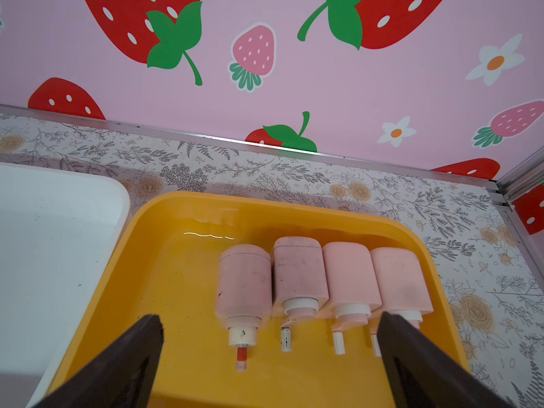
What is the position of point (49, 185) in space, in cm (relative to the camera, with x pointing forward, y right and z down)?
(29.3, -29.0, -2.3)

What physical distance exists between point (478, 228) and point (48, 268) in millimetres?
645

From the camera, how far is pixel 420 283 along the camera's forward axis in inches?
9.65

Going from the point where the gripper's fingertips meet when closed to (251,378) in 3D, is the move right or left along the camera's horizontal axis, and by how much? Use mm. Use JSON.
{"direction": "left", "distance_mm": 22}

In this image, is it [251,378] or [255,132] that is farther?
[255,132]

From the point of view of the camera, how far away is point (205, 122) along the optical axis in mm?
446

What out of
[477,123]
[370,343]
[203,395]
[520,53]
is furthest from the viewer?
[477,123]

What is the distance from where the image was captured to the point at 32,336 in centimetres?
24.7

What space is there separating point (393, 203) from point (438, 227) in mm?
78

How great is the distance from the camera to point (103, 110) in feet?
1.463

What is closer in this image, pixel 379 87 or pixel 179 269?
pixel 179 269

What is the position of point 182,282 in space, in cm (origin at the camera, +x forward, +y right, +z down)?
(29.6, -11.6, 9.5)

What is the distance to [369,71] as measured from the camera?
1.153 feet

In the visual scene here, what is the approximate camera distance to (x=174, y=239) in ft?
1.056

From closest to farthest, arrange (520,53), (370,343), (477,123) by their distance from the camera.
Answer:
(370,343) < (520,53) < (477,123)

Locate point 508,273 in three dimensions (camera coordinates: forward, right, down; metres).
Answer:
(0.356, 0.361, 0.099)

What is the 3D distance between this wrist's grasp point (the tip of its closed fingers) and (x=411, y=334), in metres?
0.052

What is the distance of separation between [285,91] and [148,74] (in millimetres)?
235

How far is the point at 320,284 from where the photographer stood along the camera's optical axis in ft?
0.758

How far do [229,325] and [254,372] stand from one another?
0.276 ft

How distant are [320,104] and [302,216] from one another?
20.8 centimetres

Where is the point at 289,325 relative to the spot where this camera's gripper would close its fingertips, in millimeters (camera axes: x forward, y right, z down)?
(170, 20, 81)

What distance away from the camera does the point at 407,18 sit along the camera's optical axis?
0.297m

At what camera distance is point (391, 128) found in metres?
0.421

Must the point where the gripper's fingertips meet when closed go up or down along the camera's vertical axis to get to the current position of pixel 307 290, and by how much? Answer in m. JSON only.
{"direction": "down", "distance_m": 0.029}

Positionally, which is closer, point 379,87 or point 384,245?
point 384,245

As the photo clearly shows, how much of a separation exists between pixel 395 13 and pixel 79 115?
0.580 metres
